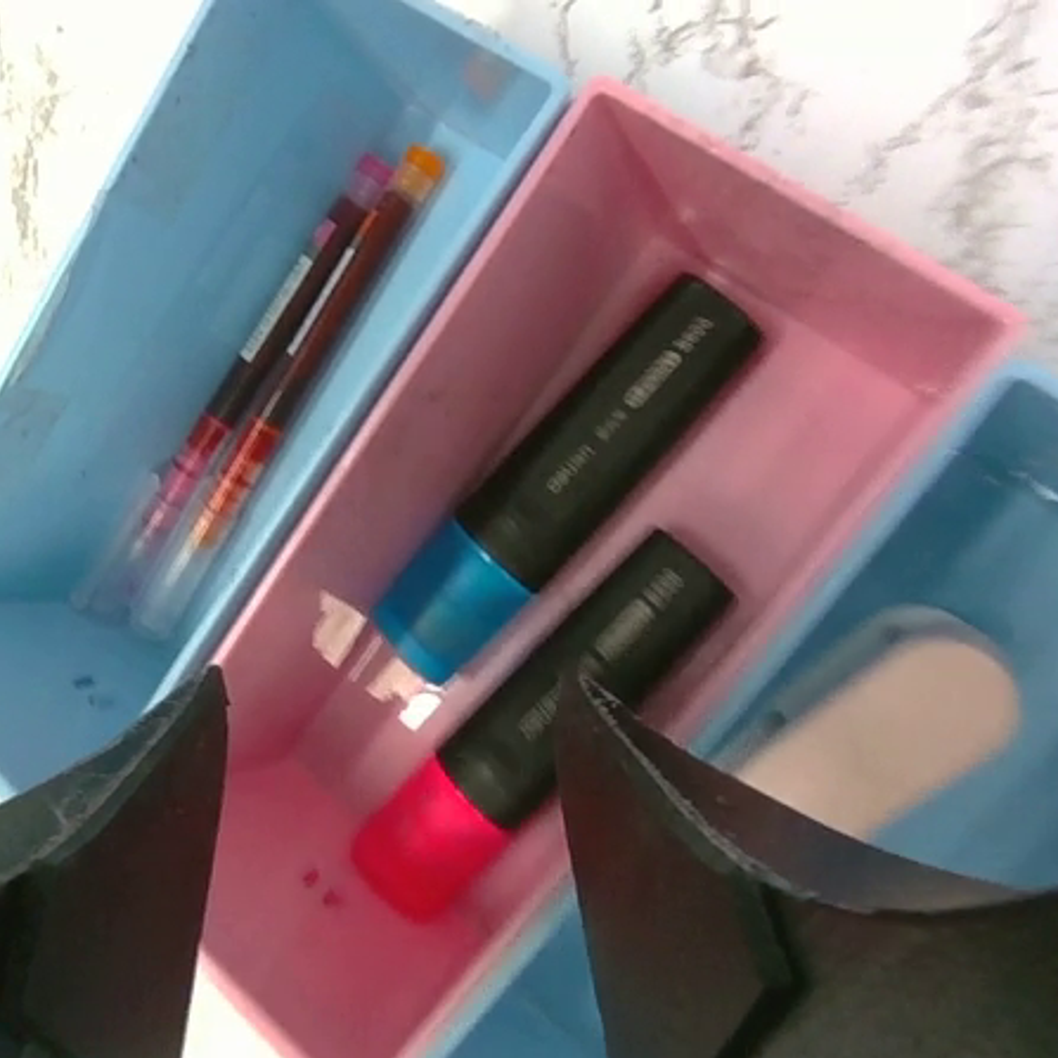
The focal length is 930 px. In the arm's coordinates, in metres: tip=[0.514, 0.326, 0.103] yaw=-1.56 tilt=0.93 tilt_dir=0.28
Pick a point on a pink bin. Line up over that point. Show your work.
Pink bin: at (635, 200)
Going straight down, the gripper lands at: (503, 662)
Error right in the picture ≈ 0.035 m
Error up in the picture ≈ 0.093 m
Picture right, in the arm's axes = (cos(yaw), sin(yaw)) = (cos(-1.56), sin(-1.56)) = (0.011, -1.000)
Picture up, in the arm's axes = (-sin(yaw), cos(yaw)) = (1.000, 0.011)
Move = error right · picture right + error up · picture up = 0.035 · (0.011, -1.000) + 0.093 · (1.000, 0.011) = (0.093, -0.034) m
Goal = tip + move = (0.514, 0.326) + (0.093, -0.034) = (0.607, 0.292) m
Distance to move = √(0.093² + (-0.034)²) = 0.099 m
Lined up to begin with (within 0.02 m)? 0.099 ≥ 0.02, so no
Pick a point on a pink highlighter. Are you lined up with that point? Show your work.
Pink highlighter: at (441, 829)
Going straight down, the gripper lands at: (503, 662)
Error right in the picture ≈ -0.012 m
Error up in the picture ≈ -0.038 m
Picture right, in the arm's axes = (cos(yaw), sin(yaw)) = (cos(-1.56), sin(-1.56)) = (0.011, -1.000)
Picture up, in the arm's axes = (-sin(yaw), cos(yaw)) = (1.000, 0.011)
Move = error right · picture right + error up · picture up = -0.012 · (0.011, -1.000) + (-0.038) · (1.000, 0.011) = (-0.038, 0.012) m
Goal = tip + move = (0.514, 0.326) + (-0.038, 0.012) = (0.476, 0.338) m
Distance to move = √((-0.038)² + 0.012²) = 0.040 m
Lined up (within 0.02 m)? 0.040 ≥ 0.02, so no
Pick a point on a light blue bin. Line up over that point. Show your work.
Light blue bin: at (278, 93)
Going straight down, the gripper lands at: (503, 662)
Error right in the picture ≈ -0.037 m
Error up in the picture ≈ 0.122 m
Picture right, in the arm's axes = (cos(yaw), sin(yaw)) = (cos(-1.56), sin(-1.56)) = (0.011, -1.000)
Picture up, in the arm's axes = (-sin(yaw), cos(yaw)) = (1.000, 0.011)
Move = error right · picture right + error up · picture up = -0.037 · (0.011, -1.000) + 0.122 · (1.000, 0.011) = (0.122, 0.038) m
Goal = tip + move = (0.514, 0.326) + (0.122, 0.038) = (0.636, 0.364) m
Distance to move = √(0.122² + 0.038²) = 0.128 m
Lined up to begin with (within 0.02 m)? 0.128 ≥ 0.02, so no
